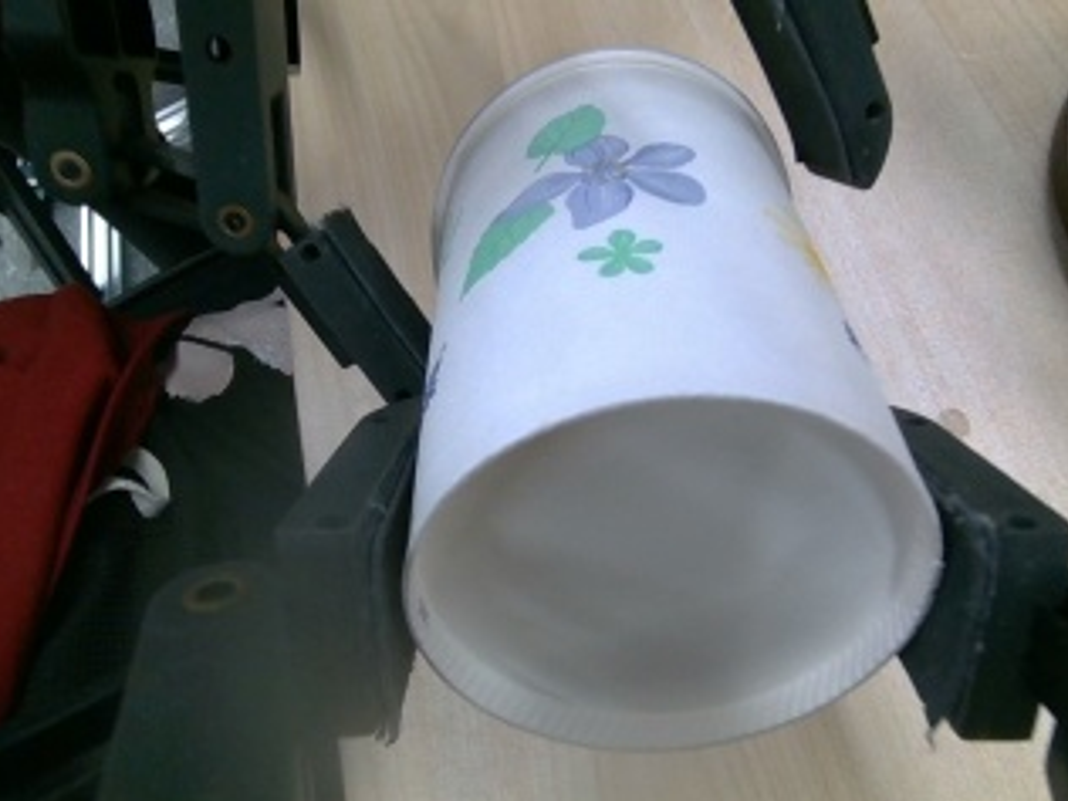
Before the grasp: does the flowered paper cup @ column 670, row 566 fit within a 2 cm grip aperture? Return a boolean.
false
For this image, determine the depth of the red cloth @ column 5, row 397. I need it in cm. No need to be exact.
The depth is 26 cm.
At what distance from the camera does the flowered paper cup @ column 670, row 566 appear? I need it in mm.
64 mm from the camera.
